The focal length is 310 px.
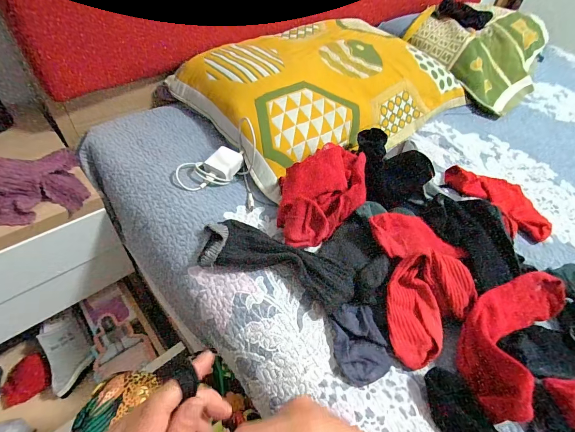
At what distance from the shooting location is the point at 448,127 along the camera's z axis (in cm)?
65.8

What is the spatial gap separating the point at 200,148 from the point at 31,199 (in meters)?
0.247

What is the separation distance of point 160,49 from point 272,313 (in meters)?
0.572

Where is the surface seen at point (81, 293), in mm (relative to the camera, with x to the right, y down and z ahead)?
(-387, 145, 576)

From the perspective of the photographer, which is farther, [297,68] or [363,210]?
[297,68]

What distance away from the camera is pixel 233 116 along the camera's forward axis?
50.4 cm

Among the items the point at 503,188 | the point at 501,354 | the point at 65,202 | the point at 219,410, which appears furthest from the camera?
the point at 503,188

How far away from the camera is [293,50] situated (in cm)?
59.7

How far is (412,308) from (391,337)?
0.046 m

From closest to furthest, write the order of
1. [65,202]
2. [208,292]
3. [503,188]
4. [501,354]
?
[501,354] < [208,292] < [65,202] < [503,188]

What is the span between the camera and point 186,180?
1.545 ft

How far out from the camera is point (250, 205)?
45.7 cm

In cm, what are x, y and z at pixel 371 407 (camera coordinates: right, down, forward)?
(8.6, 19.7, 31.6)

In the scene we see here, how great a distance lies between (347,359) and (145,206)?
13.37 inches

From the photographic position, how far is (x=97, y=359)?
0.581 metres

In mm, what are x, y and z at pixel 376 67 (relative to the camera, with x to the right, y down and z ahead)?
(179, -298, 617)

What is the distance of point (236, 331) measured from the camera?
0.361 metres

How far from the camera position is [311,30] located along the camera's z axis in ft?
2.240

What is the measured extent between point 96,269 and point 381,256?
0.517 m

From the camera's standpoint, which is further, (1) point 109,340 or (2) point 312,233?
(1) point 109,340

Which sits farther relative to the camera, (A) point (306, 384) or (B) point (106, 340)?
(B) point (106, 340)

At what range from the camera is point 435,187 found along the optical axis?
48.1cm

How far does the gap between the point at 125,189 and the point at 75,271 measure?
8.84 inches
